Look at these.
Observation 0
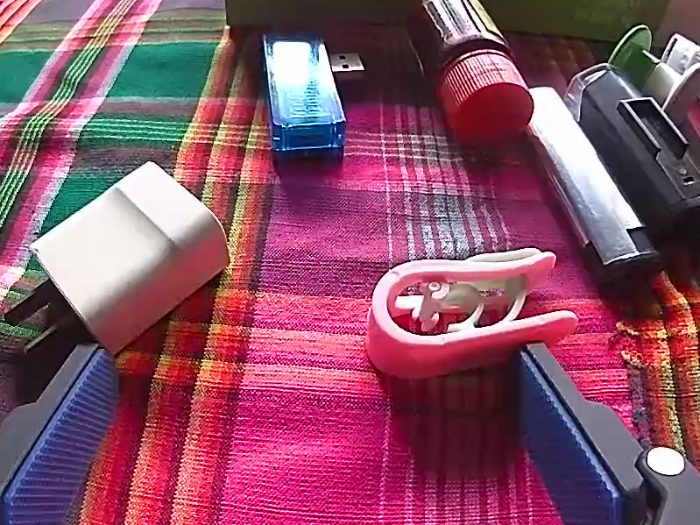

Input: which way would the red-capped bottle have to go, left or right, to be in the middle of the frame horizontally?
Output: left
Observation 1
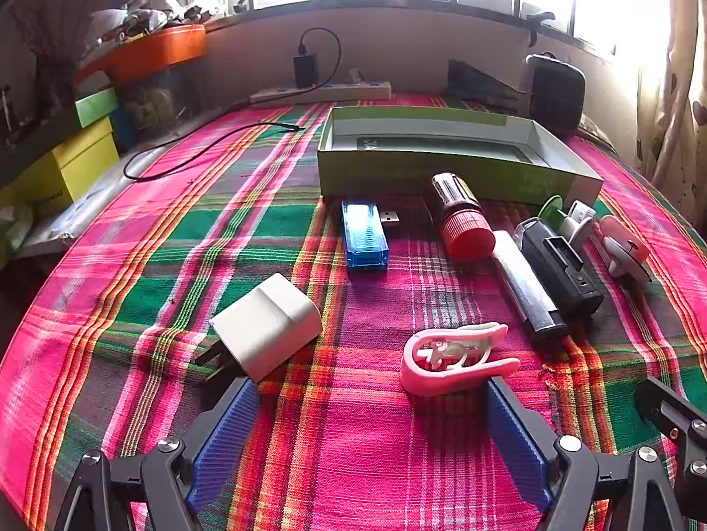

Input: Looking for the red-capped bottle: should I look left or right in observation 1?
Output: right
